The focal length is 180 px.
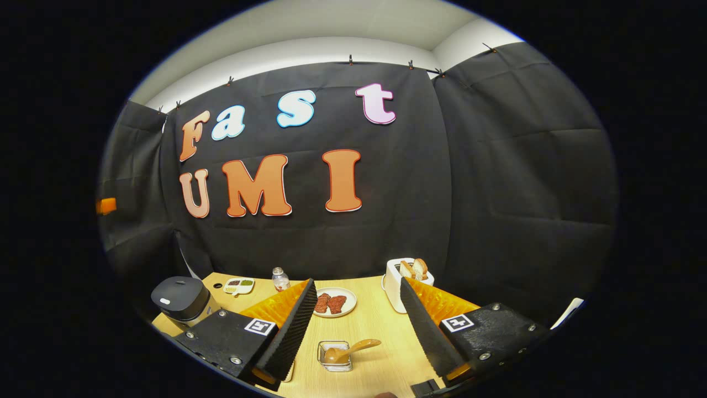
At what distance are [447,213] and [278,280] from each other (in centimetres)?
86.9

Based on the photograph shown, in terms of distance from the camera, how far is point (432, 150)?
0.81m

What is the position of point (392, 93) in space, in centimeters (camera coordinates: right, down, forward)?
(20.3, -67.5, 76.8)

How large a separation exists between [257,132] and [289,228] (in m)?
0.56

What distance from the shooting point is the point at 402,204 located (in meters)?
0.83

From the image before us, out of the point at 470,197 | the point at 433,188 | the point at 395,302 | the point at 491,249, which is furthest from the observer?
the point at 433,188

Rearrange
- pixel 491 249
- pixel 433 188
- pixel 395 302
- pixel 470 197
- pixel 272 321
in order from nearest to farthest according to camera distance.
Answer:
pixel 272 321
pixel 395 302
pixel 491 249
pixel 470 197
pixel 433 188

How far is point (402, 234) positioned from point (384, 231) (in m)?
0.10

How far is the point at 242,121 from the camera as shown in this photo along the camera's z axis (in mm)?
696

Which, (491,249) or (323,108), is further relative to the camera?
(323,108)

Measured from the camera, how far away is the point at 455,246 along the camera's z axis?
790 mm

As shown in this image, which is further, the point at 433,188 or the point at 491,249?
the point at 433,188

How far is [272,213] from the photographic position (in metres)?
0.78

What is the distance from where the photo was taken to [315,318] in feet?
1.62

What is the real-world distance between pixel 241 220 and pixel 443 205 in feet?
3.45

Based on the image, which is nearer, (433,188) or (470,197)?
(470,197)

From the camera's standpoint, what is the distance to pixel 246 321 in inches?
2.36

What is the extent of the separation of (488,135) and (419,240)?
680 mm

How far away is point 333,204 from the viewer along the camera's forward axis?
0.80 metres

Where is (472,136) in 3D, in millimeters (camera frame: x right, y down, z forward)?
(565, -366, 655)

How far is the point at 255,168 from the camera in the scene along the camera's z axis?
737 mm

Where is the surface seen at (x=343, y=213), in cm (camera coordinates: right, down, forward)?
(-5.3, 5.3, 81.3)

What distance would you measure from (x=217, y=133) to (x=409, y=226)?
3.883ft
